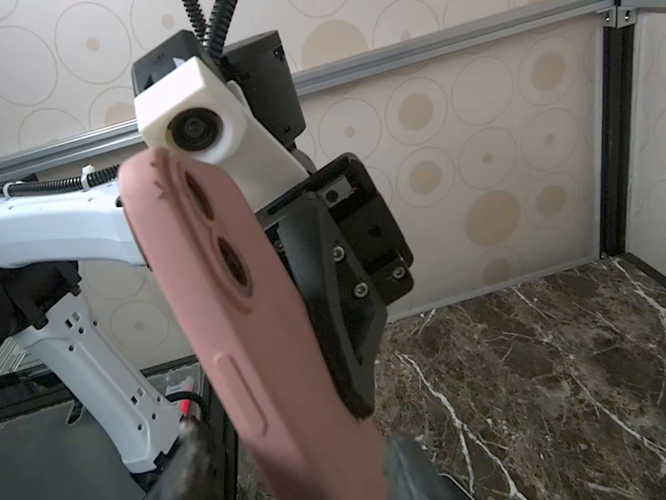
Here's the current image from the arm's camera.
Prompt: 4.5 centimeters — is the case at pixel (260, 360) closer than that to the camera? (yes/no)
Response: no

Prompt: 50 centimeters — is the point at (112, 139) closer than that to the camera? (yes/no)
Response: no

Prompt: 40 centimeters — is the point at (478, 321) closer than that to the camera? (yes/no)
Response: no

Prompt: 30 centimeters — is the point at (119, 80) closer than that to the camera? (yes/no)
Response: no

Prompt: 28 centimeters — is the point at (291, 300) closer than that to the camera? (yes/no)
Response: yes

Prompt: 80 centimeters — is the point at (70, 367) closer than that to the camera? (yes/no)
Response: yes

